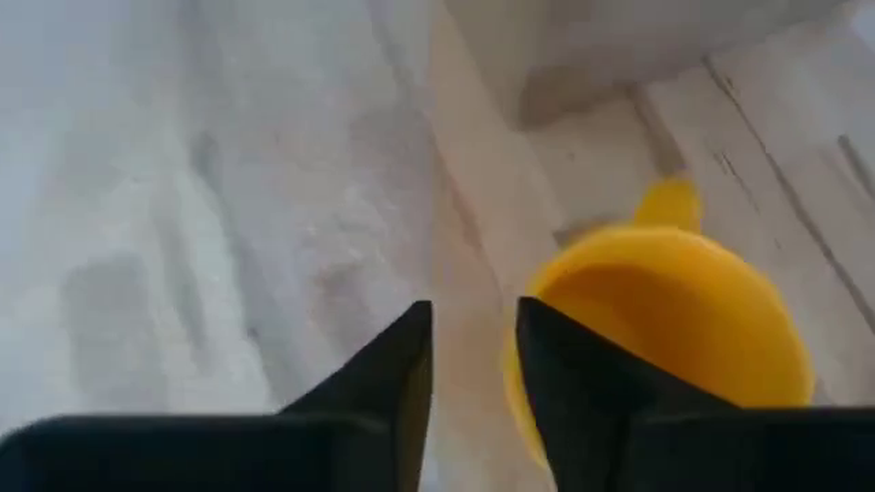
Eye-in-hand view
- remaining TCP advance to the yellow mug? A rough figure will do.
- About 6cm along the axis.
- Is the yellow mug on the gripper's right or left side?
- Right, that's it.
